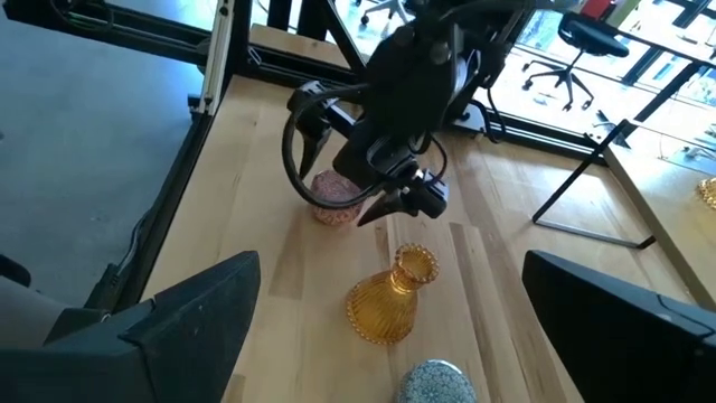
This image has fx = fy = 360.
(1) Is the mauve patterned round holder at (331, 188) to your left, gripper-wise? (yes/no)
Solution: yes
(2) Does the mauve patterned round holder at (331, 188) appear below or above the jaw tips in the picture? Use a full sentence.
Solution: In the picture, the mauve patterned round holder at (331, 188) is above the jaw tips.
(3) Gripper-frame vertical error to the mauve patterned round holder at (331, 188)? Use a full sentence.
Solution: The up/down move of the end effector in its own frame that lines it up with the mauve patterned round holder at (331, 188) is 69 mm down.
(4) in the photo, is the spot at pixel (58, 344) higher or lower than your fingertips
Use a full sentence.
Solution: In the photo, the spot at pixel (58, 344) appears lower than the fingertips.
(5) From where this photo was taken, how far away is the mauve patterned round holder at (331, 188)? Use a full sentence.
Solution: The scene depth at the mauve patterned round holder at (331, 188) is 395 mm.
